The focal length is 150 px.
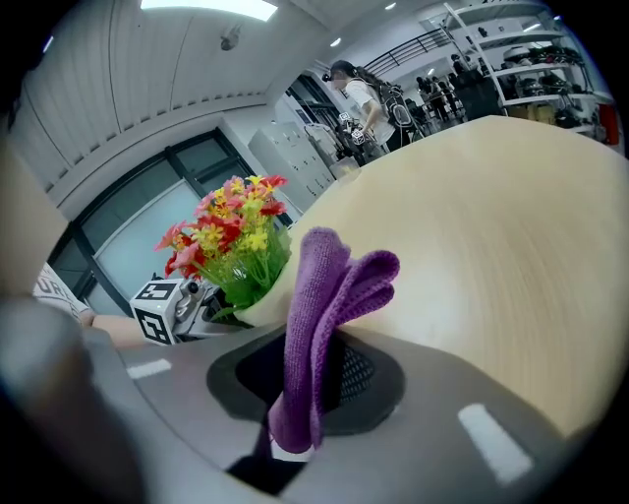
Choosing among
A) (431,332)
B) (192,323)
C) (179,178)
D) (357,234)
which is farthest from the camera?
(179,178)

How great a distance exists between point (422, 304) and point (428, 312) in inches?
0.47

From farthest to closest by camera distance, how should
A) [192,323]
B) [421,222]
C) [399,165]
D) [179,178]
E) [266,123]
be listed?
[266,123] → [179,178] → [399,165] → [421,222] → [192,323]

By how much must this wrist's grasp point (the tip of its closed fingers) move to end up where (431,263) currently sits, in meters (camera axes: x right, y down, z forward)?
(0.159, -0.035, 0.051)

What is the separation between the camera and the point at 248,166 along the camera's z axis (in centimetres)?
235.2

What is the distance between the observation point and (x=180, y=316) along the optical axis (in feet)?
0.478

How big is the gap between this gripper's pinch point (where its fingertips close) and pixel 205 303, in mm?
166

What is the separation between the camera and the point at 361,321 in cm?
16.5

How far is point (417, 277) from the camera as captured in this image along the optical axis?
16.0 centimetres

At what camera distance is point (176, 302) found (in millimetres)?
162

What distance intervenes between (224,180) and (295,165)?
120.4 centimetres

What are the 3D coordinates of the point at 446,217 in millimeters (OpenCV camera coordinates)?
(215, -51, 186)

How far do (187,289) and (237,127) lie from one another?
302.1 centimetres

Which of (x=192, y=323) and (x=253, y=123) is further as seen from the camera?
(x=253, y=123)

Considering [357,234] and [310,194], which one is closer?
[357,234]

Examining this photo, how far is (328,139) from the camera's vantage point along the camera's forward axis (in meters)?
2.987

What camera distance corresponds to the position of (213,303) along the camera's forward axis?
7.34 inches

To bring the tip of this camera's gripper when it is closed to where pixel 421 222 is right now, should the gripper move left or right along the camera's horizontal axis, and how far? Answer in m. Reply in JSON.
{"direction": "right", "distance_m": 0.194}

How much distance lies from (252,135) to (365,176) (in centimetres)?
262.7

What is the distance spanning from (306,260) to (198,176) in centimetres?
265.2

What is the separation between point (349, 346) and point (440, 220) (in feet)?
0.787

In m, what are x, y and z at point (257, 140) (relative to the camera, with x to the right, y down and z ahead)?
(-0.816, -1.658, 1.898)

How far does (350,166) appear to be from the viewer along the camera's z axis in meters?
0.671

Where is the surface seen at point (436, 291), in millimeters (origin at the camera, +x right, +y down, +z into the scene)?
(136, 46, 130)

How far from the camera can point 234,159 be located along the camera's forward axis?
219.9 cm

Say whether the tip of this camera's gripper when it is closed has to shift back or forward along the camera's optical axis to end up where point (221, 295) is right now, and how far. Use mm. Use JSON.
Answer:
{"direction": "forward", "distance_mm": 95}

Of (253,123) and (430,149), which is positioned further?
(253,123)
